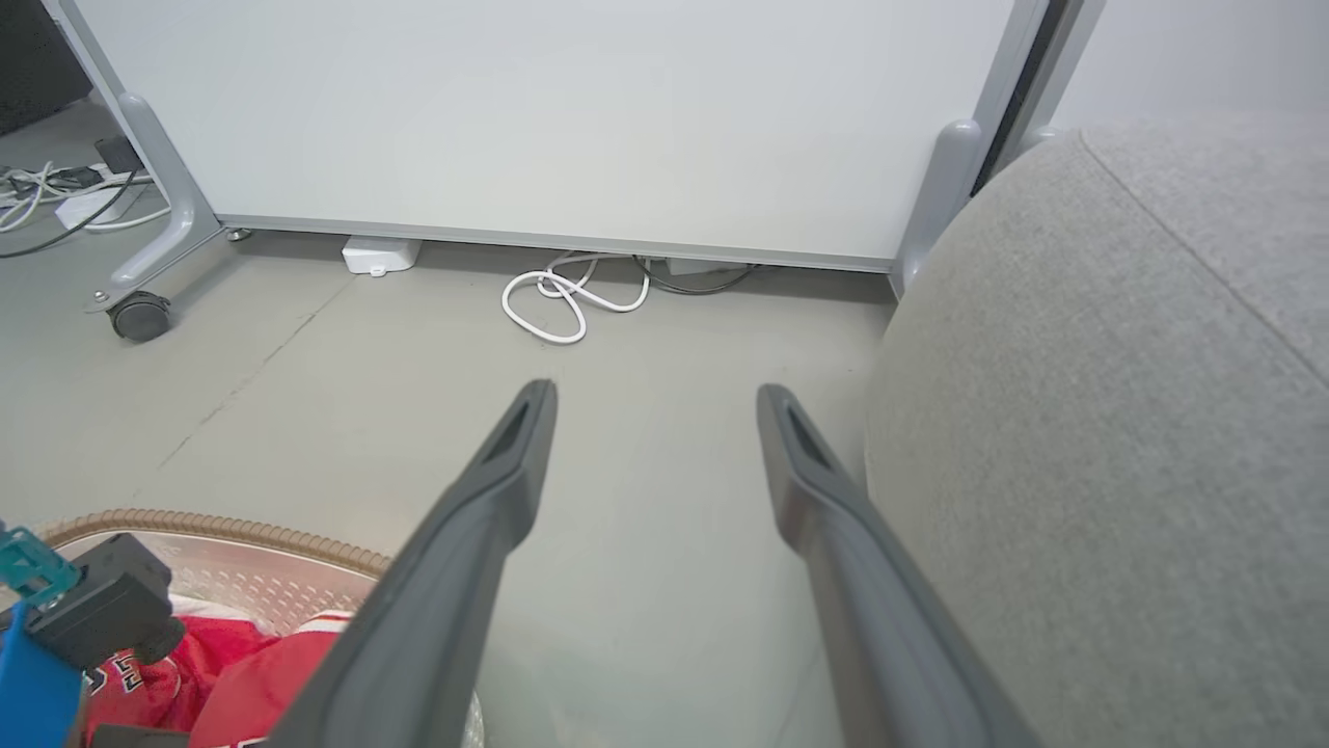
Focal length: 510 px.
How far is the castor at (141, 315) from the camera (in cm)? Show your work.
Real size ≈ 6.1 cm
Edges: (130, 294), (153, 339)
Size in the image = √((153 - 130)² + (339 - 294)²) = 51 px
Depth = focal length × real size / size in the image = 510 × 6.1 / 51 = 61.0 cm
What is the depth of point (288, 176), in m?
0.644
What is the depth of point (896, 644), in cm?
5.7
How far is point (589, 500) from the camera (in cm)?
47.0
